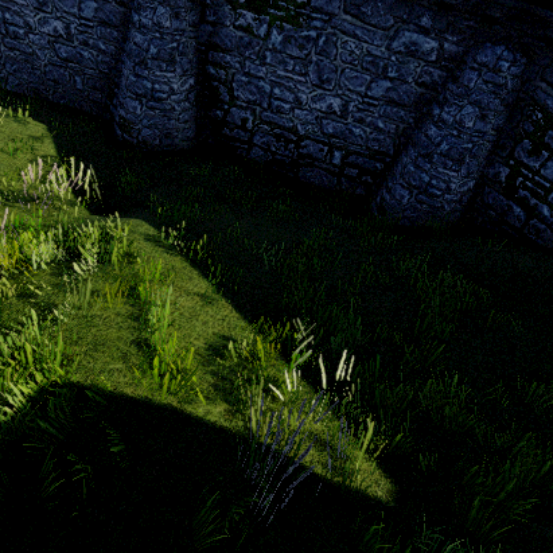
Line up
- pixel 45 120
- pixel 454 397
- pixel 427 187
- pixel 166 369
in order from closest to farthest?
pixel 166 369 → pixel 454 397 → pixel 427 187 → pixel 45 120

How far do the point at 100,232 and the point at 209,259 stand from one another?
1879 mm

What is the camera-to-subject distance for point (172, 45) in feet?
34.4

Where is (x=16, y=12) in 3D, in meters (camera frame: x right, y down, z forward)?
(-7.64, -7.77, 12.00)

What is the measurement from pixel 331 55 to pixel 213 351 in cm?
835

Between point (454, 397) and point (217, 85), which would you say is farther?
point (217, 85)

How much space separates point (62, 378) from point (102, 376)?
0.50 meters

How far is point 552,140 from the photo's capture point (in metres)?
9.11

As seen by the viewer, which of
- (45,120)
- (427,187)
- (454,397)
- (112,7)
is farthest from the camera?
(45,120)

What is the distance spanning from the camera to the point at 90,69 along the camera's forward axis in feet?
41.3

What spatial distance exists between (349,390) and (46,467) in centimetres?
356

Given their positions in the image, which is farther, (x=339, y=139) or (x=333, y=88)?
(x=339, y=139)

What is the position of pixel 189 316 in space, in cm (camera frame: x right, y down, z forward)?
(-126, 55, 644)

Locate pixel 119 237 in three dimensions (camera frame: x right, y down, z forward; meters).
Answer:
(-2.81, -0.74, 7.80)

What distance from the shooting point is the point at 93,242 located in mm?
7618

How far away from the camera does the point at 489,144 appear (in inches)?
388

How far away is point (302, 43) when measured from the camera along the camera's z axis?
1045cm

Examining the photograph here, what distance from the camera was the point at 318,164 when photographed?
12680 mm

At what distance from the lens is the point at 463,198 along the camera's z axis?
10556mm

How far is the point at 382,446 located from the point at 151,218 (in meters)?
6.06

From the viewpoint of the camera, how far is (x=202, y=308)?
668cm

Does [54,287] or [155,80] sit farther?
[155,80]

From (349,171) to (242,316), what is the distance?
7.40m
